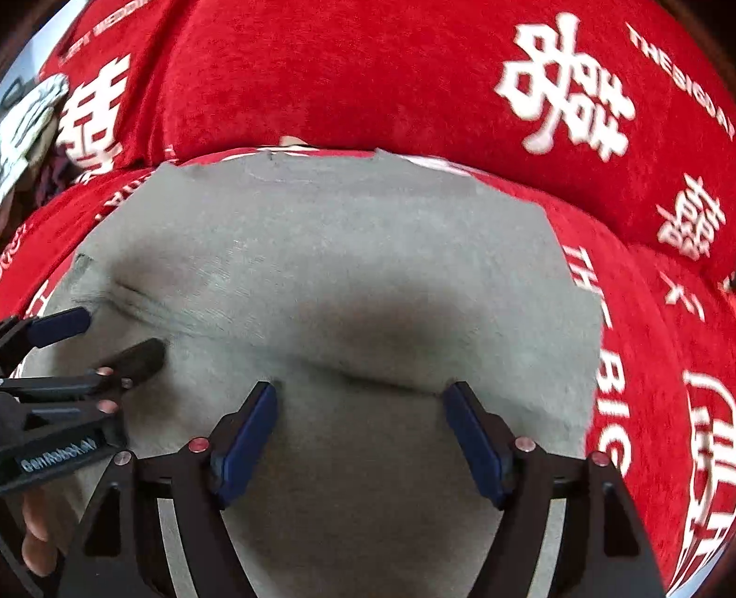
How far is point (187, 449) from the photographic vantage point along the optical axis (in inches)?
2.50

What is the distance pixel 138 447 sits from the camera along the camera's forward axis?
9.2 cm

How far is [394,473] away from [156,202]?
1.013 ft

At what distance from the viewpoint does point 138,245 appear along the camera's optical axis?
0.178 metres

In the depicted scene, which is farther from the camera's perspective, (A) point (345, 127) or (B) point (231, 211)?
(A) point (345, 127)

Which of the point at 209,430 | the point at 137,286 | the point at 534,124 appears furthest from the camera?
the point at 534,124

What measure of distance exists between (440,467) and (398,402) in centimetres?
3.4

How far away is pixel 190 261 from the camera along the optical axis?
6.14 inches

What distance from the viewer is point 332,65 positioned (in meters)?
0.242

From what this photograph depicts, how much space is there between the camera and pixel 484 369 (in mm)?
120

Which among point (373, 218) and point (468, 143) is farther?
point (468, 143)

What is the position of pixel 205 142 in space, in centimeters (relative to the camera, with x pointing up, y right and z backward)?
(24.7, -24.8, -34.7)

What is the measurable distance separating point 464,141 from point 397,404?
30.3cm

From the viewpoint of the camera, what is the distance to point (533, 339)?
0.127 metres

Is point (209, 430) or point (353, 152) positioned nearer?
point (209, 430)

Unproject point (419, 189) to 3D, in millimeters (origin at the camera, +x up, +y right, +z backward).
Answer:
(97, 46, -241)

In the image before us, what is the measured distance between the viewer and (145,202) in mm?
225

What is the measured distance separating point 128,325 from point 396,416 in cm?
16.6

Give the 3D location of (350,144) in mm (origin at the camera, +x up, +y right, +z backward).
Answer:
(196, -21, -328)

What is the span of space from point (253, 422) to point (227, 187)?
239mm

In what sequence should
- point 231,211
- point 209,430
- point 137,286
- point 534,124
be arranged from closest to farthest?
point 209,430 < point 137,286 < point 231,211 < point 534,124

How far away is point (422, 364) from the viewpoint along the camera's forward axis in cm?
12.3

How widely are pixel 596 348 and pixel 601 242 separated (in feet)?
0.721
